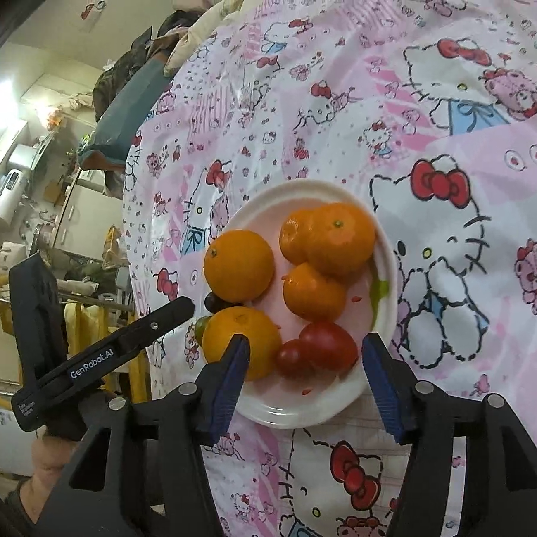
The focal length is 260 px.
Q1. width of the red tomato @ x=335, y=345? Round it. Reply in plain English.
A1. Measured across, the red tomato @ x=335, y=345 comes to 3cm.

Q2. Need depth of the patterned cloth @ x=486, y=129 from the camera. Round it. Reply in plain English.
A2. In this image, the depth of the patterned cloth @ x=486, y=129 is roughly 12cm.

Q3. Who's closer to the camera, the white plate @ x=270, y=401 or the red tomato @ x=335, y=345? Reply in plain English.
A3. Between the white plate @ x=270, y=401 and the red tomato @ x=335, y=345, the lens is nearest to the red tomato.

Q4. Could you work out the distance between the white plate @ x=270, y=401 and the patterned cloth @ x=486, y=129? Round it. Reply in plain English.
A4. The distance separating the white plate @ x=270, y=401 and the patterned cloth @ x=486, y=129 is roughly 26cm.

